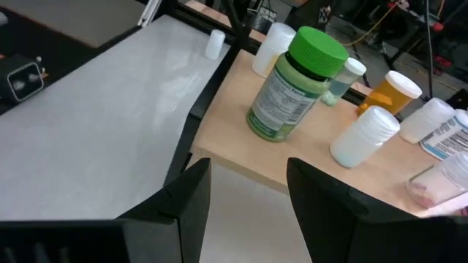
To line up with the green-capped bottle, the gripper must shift right.
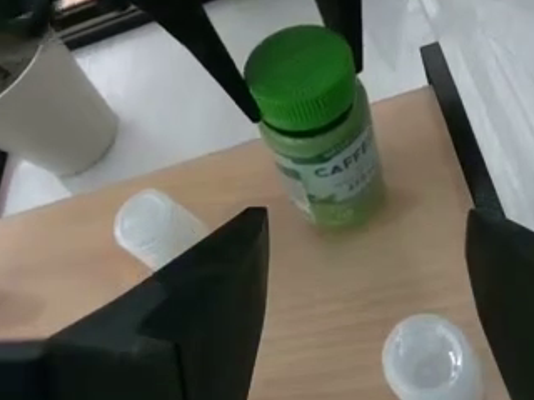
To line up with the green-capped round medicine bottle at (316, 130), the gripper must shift left.
